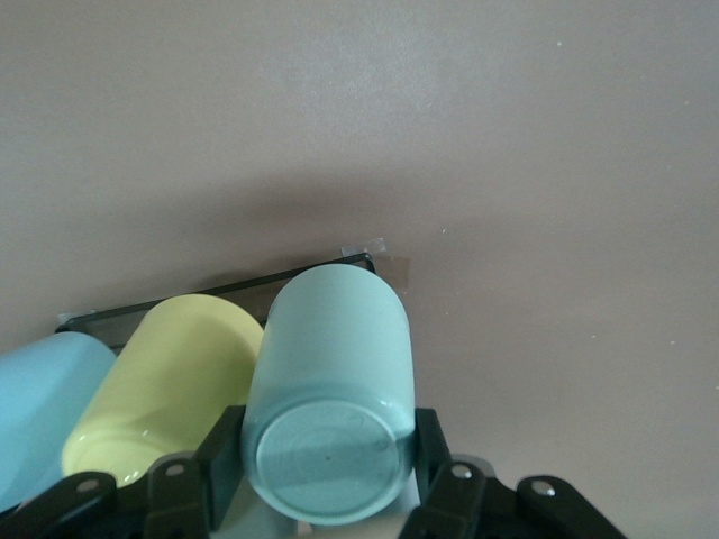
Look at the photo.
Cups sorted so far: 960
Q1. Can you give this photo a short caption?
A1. Pastel cups lie on their sides in front of a plain surface, with black gripper parts along the bottom edge.

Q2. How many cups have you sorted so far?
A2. 960 cups

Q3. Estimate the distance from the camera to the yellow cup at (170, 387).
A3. 6.5 inches

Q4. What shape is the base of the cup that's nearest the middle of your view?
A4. Round

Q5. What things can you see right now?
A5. I can see three pastel cups, a thin black-edged object behind them, bits of clear tape, a plain greyish surface and my black gripper.

